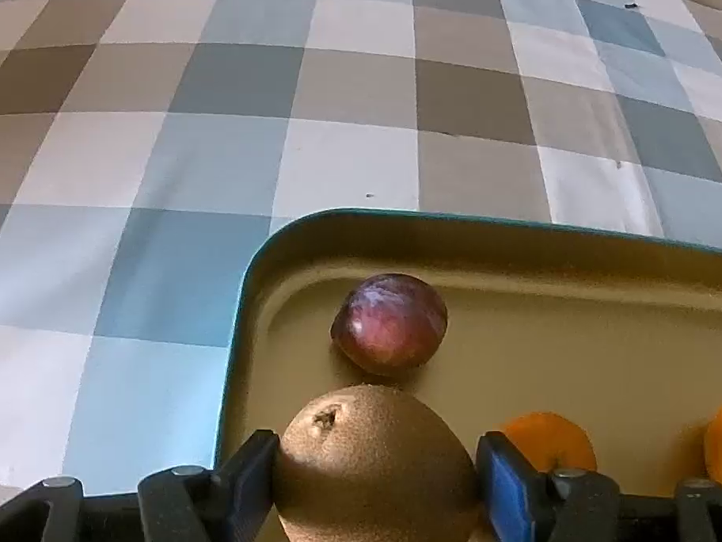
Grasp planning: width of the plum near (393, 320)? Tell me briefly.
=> Something like 3.6 centimeters.
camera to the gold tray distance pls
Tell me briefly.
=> Roughly 24.3 centimeters from the viewpoint.
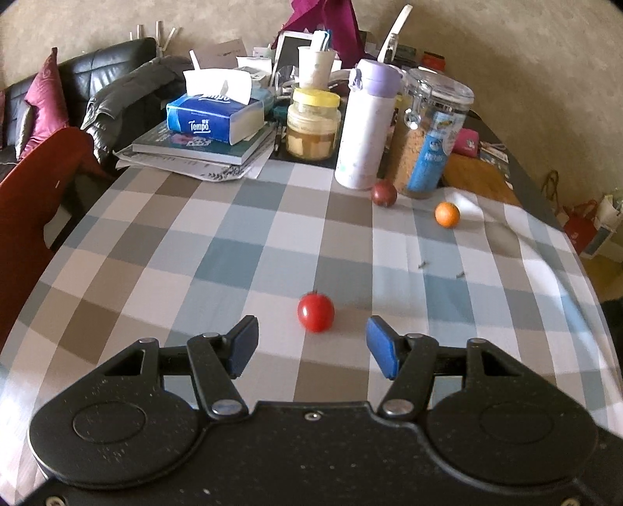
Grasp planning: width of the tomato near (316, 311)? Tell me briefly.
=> Something like 3.4 centimeters.
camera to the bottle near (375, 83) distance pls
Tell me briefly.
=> Roughly 31.9 centimeters from the viewpoint.
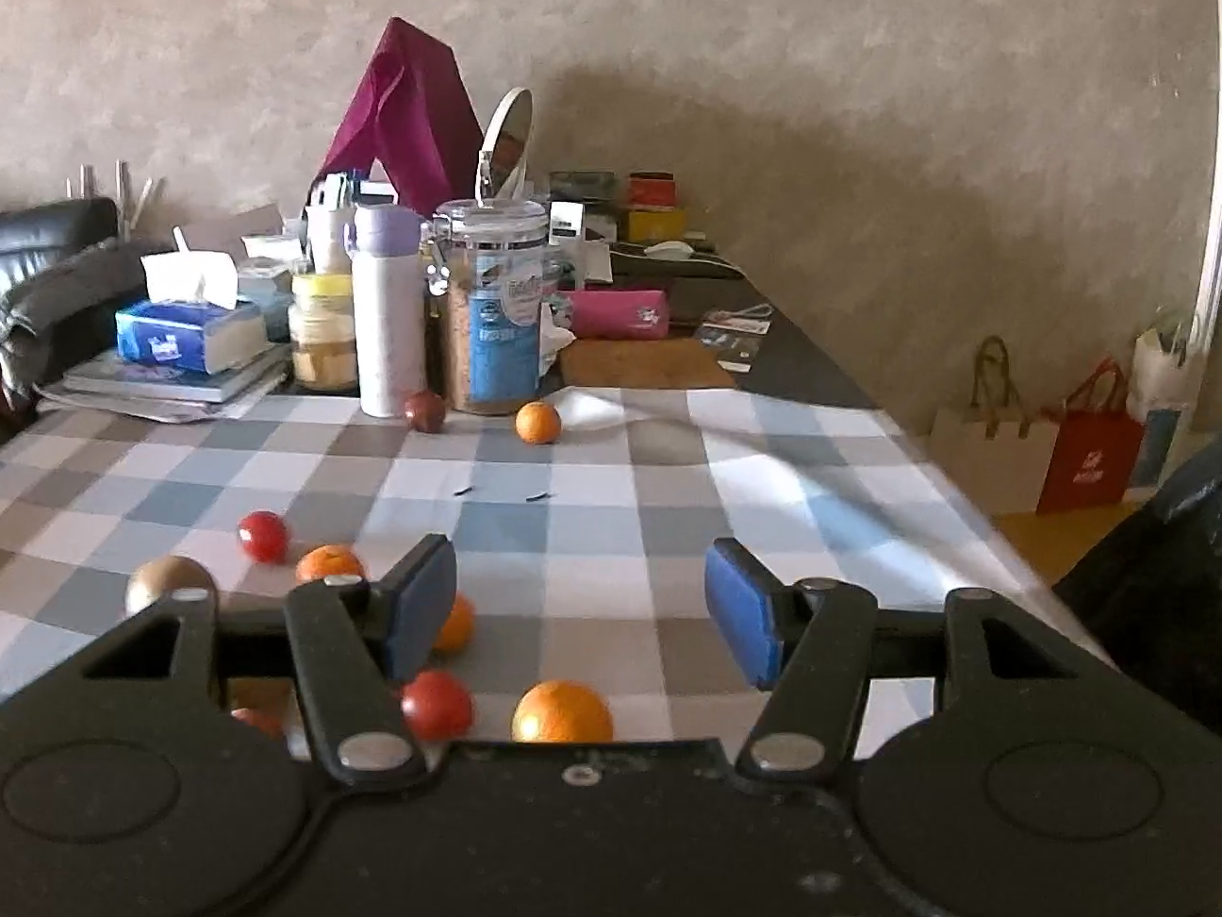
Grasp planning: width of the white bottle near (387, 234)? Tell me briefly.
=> Something like 6.6 centimeters.
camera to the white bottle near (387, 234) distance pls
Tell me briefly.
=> Roughly 59.6 centimeters from the viewpoint.
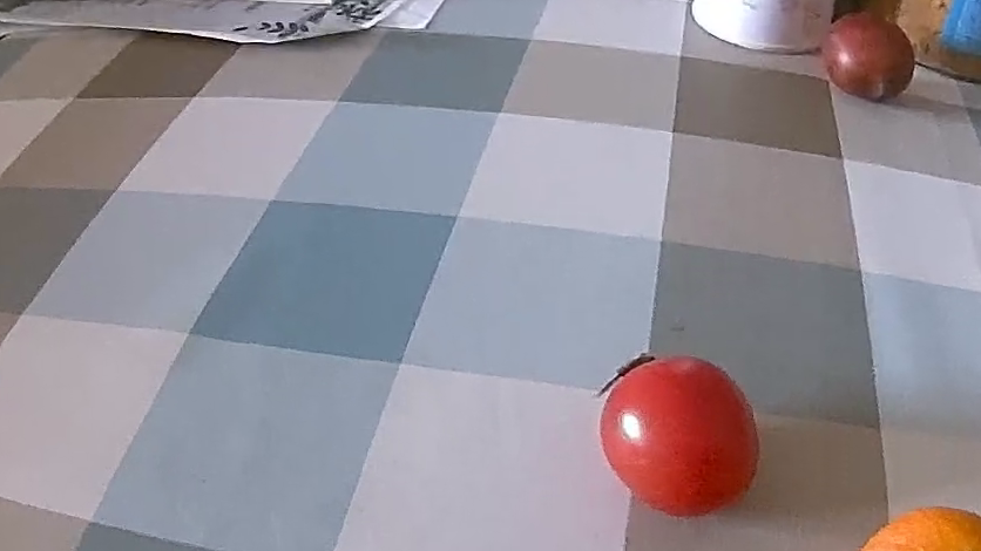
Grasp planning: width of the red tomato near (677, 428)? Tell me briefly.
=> Something like 3.6 centimeters.
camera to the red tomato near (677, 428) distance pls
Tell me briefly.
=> Roughly 18.9 centimeters from the viewpoint.
